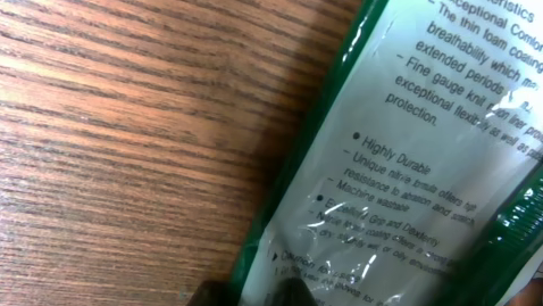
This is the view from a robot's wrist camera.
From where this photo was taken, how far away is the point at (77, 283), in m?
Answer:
0.084
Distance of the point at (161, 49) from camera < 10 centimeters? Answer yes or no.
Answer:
Yes
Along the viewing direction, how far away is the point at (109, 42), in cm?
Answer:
6.8
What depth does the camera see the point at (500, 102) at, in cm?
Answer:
9.2
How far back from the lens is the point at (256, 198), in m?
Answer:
0.088
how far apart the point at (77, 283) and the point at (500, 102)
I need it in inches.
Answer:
4.3
